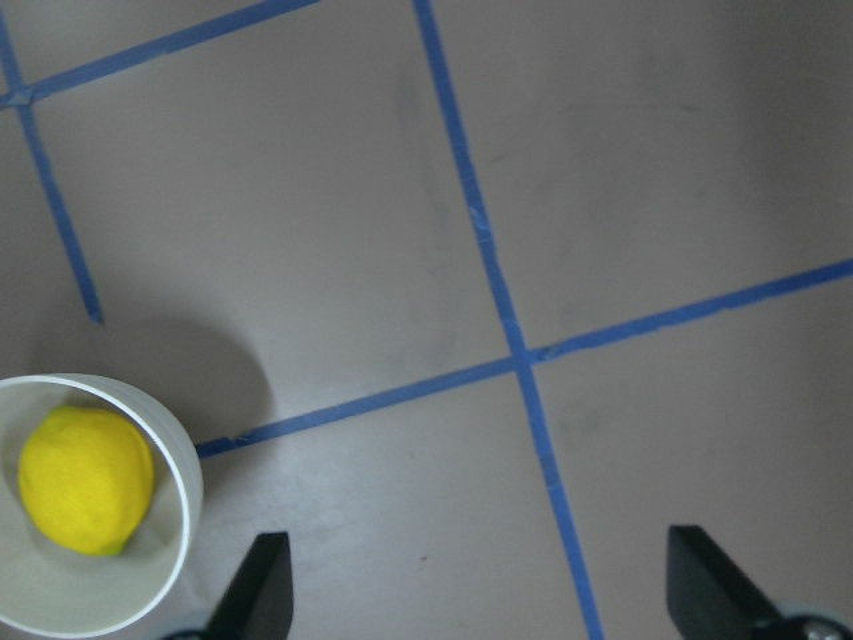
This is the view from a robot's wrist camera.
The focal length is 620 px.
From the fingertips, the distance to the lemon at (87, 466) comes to 270 millimetres.
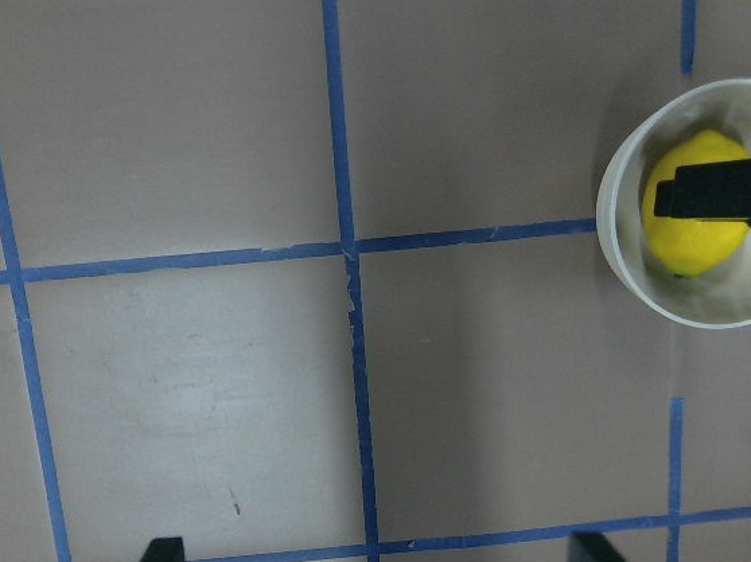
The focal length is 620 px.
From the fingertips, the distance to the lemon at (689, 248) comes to 347 millimetres.
